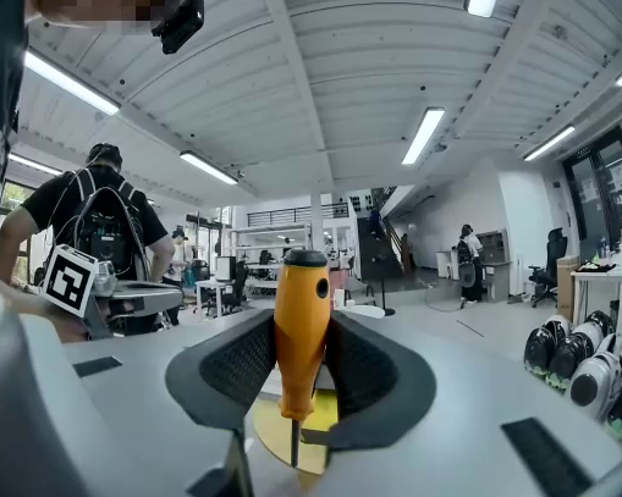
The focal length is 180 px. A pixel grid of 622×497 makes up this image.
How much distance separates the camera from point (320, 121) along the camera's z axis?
2.06 meters

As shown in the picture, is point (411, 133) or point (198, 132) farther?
point (411, 133)

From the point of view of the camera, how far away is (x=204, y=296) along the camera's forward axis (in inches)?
147.72

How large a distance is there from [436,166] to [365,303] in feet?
10.23

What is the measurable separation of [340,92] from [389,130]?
1.06m

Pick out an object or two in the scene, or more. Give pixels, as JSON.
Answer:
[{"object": "screwdriver", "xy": [301, 331]}]

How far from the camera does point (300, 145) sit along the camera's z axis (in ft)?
8.62

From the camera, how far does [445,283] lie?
12.326 ft

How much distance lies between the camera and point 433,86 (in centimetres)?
139.6

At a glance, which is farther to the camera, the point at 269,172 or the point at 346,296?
the point at 269,172

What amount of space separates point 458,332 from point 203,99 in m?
4.33

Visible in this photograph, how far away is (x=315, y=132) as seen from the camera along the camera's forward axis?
206.7 cm

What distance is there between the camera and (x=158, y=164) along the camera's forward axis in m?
2.64

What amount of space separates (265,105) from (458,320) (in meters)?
4.05

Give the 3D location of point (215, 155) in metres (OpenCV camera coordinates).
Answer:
(-1.599, -1.527, 2.637)

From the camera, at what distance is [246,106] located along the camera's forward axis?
5.578 feet

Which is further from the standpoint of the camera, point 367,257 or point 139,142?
point 367,257

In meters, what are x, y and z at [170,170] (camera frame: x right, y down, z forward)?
(-2.838, -1.508, 2.955)
